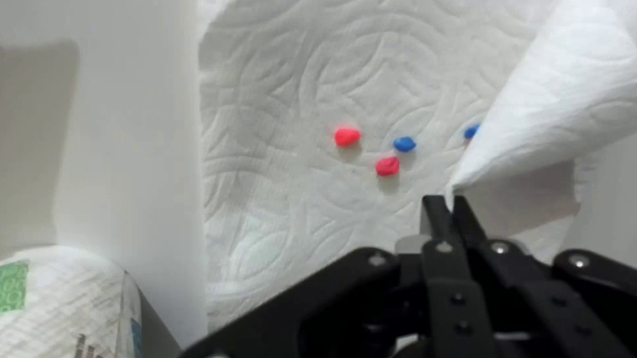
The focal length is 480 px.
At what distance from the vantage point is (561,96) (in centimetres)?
15.5

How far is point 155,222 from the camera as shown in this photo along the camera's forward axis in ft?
0.61

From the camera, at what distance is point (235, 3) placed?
0.15m

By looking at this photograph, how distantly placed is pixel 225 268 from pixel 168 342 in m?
0.05

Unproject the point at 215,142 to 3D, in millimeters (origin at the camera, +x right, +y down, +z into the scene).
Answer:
(-36, -13, 174)

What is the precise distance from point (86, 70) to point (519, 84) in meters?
0.14

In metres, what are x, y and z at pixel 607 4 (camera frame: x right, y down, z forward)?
(0.108, -0.065, 0.172)

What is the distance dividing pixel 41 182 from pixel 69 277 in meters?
0.03

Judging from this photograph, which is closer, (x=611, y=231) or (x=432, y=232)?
(x=432, y=232)

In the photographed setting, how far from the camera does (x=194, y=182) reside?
180 mm

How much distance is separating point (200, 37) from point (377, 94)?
64 mm

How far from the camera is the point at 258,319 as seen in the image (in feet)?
0.32

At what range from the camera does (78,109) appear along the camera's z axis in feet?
0.52

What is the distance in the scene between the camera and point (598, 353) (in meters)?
0.08

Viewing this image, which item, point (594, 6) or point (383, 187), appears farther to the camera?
point (383, 187)

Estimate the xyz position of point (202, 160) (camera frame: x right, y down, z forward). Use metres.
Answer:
(-0.041, -0.007, 0.176)

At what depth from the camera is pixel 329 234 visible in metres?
0.20

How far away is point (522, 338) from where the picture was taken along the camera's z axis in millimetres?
94

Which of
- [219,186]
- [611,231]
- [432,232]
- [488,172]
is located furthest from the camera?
[611,231]

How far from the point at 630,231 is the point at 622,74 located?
0.12 meters

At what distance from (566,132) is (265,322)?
120 mm

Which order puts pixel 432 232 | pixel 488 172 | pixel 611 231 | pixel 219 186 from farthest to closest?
1. pixel 611 231
2. pixel 219 186
3. pixel 488 172
4. pixel 432 232

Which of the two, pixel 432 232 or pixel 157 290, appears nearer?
pixel 432 232
